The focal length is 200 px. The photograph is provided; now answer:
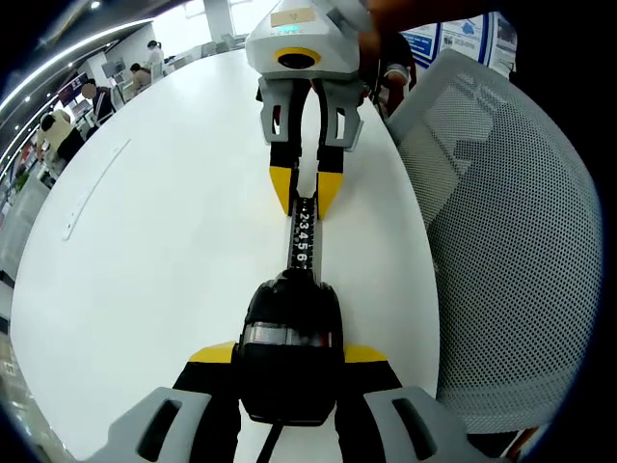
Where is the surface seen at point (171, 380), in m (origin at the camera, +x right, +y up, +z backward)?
(-0.117, -0.126, -0.131)

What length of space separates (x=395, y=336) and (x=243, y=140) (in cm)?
31.4

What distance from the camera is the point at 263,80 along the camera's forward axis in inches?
5.29

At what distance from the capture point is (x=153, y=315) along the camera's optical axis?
16.0cm

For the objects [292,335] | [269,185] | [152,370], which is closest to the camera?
[292,335]

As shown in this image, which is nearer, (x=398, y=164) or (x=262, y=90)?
(x=262, y=90)

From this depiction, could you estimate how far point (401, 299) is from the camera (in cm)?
15.6

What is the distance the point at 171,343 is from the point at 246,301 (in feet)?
0.29

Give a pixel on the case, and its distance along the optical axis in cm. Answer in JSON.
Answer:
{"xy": [289, 343], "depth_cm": 7.6}

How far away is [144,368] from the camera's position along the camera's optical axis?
0.13 meters

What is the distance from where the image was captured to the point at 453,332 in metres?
0.15

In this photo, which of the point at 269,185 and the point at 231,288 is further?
the point at 269,185

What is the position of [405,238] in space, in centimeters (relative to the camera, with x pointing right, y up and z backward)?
(10.6, 0.6, -18.2)

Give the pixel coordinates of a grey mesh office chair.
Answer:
(501,221)

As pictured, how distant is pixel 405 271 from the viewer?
0.17m

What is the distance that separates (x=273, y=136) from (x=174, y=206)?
15.5 cm

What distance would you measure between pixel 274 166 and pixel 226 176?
96 mm

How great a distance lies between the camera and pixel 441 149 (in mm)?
213

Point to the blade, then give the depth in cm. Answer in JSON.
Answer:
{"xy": [303, 235], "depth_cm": 18.4}

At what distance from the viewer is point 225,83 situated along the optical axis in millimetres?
468
